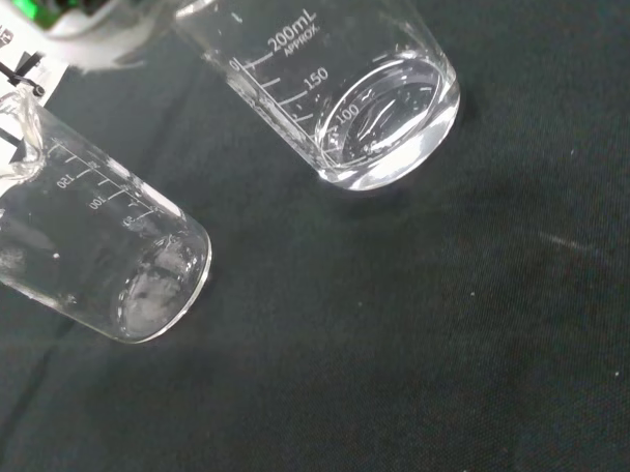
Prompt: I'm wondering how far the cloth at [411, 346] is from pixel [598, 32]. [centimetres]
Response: It comes to 12.3 cm.

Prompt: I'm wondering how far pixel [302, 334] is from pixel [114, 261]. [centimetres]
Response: It comes to 8.4 cm.

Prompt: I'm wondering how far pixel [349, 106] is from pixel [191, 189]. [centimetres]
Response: It comes to 13.6 cm.

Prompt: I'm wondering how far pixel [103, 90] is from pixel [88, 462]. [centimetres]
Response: It comes to 33.3 cm.

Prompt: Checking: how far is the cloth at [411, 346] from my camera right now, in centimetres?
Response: Close to 18.8 cm.

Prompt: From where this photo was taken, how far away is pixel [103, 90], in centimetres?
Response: Close to 50.1 cm.

